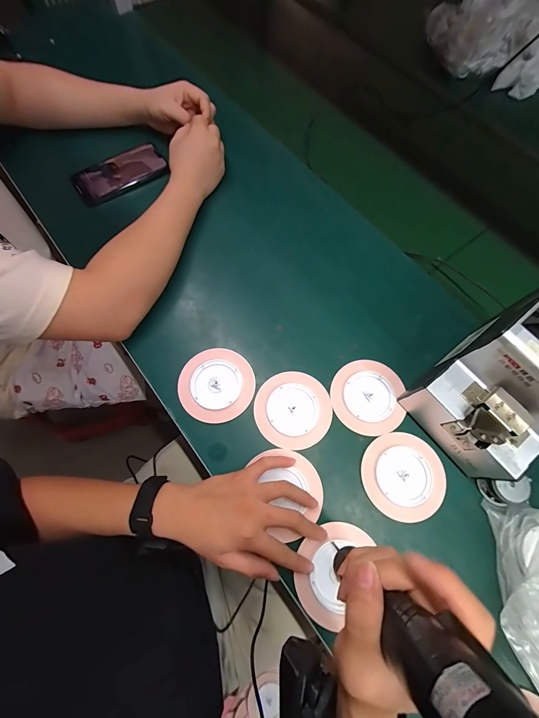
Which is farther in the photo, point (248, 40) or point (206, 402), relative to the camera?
point (248, 40)

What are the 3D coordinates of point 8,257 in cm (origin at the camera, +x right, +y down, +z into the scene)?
(-27.8, -10.9, 31.7)

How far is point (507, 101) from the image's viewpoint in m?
0.650

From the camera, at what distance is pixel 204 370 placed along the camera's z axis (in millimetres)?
410

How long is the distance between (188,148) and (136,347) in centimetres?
32.6

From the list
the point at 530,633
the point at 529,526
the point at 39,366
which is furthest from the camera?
the point at 39,366

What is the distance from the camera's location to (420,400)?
39.4 cm

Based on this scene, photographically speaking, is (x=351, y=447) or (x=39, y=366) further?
(x=39, y=366)

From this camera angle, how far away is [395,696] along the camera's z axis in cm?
17.8

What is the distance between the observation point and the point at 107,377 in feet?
1.925

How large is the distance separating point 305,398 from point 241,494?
0.143m

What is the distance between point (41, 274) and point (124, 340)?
12.1 cm

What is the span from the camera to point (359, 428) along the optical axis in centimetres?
39.0

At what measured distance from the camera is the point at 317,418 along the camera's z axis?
39.0 cm

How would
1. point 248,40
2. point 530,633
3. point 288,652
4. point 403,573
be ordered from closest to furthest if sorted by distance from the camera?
1. point 403,573
2. point 288,652
3. point 530,633
4. point 248,40

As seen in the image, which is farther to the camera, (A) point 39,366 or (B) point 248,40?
(B) point 248,40

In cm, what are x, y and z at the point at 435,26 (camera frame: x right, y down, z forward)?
(37.2, -74.4, 66.5)

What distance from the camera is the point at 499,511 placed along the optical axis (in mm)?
358

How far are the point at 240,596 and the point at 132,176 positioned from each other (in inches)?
28.54

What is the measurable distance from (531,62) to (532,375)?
2.497 feet

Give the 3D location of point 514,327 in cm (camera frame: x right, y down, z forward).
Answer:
(23.2, -3.0, 28.2)

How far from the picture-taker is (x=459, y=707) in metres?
0.116

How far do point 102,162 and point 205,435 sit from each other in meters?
0.513
